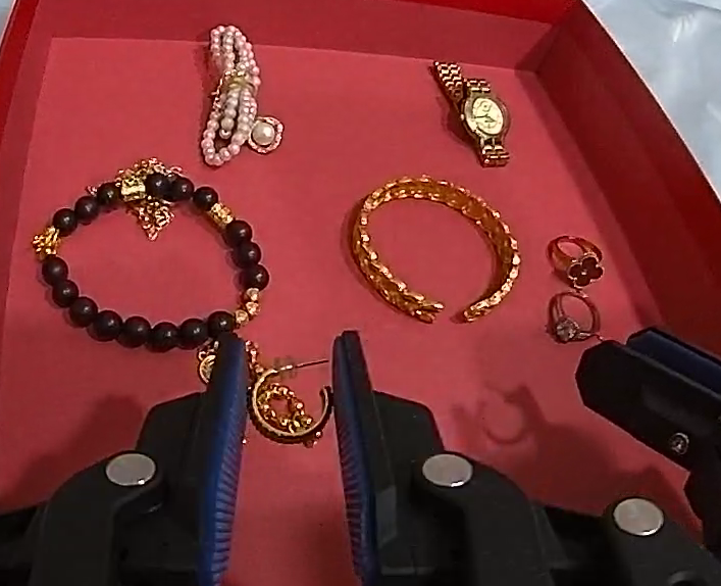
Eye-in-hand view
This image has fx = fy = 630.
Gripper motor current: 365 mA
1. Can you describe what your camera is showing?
A red box holds a watch, bracelets, two rings and other jewellery, with black and blue gripper jaws around a hoop earring in the foreground.
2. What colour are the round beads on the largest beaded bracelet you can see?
The round beads are very dark, black or dark brown.
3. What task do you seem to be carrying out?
Picking up or placing jewellery in a box
4. Along the viewing direction, how far away is the point at (500, 427)?
Approximately 18.9 centimeters.
5. Between the point at (434, 134) and the point at (302, 223), which is further from where the shot was taken?
The point at (434, 134) is farther.
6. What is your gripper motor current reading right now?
365 mA
7. quick check: the gold watch at (476, 113) or the gold cuff at (389, 279) closer to cam?
The gold cuff is closest.
